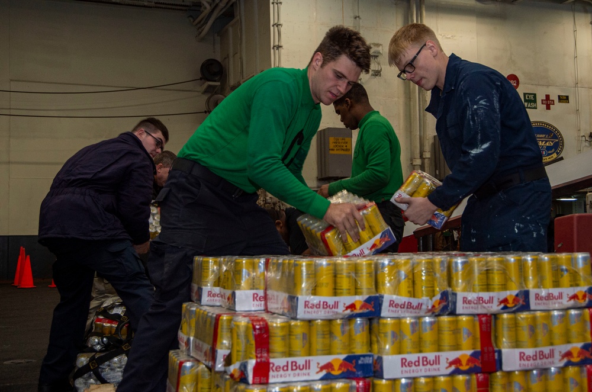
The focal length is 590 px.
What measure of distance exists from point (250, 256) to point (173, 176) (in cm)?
68

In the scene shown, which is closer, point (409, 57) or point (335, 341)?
point (335, 341)

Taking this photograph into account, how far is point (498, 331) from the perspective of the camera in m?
2.22

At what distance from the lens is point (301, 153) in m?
3.41

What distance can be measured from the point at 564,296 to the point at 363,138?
2.48 meters

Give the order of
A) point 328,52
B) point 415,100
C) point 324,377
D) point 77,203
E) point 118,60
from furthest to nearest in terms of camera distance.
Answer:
1. point 118,60
2. point 415,100
3. point 77,203
4. point 328,52
5. point 324,377

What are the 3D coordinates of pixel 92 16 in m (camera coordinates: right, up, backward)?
(-4.88, 4.30, -14.09)

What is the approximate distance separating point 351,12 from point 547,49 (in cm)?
464

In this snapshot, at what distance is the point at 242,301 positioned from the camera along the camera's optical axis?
93.0 inches

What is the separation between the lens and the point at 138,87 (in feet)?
47.2

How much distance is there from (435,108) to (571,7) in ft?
38.1

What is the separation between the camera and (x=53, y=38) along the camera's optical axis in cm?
1379

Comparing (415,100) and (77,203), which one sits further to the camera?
(415,100)

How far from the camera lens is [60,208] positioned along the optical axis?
12.5 feet

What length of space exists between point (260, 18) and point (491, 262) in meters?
9.95

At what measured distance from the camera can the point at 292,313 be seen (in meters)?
2.12

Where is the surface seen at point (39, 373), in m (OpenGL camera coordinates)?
(-2.00, -1.38, -4.60)

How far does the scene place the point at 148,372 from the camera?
9.31 feet

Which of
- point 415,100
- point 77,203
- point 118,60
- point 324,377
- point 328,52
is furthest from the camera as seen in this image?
point 118,60

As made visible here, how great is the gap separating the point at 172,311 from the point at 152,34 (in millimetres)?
12822

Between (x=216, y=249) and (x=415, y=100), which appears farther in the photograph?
(x=415, y=100)

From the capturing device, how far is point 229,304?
96.4 inches

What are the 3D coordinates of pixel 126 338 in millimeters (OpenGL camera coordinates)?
(-1223, -1027, -4246)
